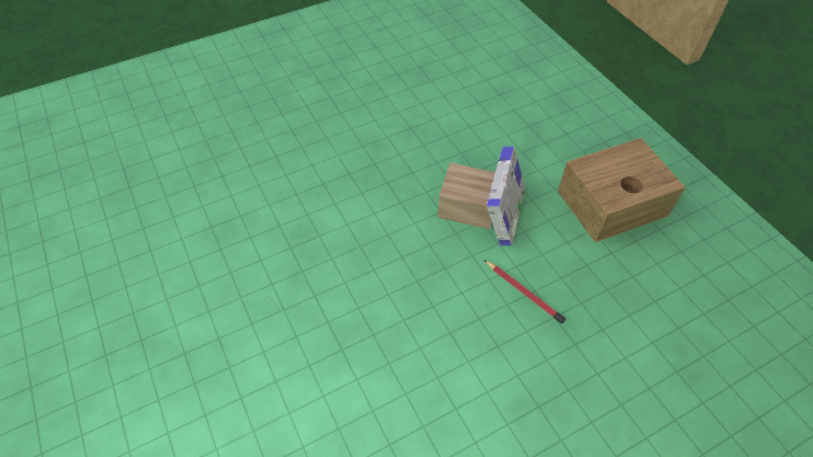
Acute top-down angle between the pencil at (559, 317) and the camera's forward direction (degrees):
45 deg
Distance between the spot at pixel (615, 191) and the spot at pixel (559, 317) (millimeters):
165 millimeters
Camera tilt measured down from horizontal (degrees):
54 deg
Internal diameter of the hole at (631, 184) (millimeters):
26 millimeters
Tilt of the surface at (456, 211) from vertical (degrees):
0 deg
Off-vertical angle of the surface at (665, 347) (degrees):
90 deg
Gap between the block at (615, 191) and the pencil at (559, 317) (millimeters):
110 millimeters
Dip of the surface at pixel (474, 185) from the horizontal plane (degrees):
0 deg
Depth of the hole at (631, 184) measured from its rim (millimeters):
21 millimeters
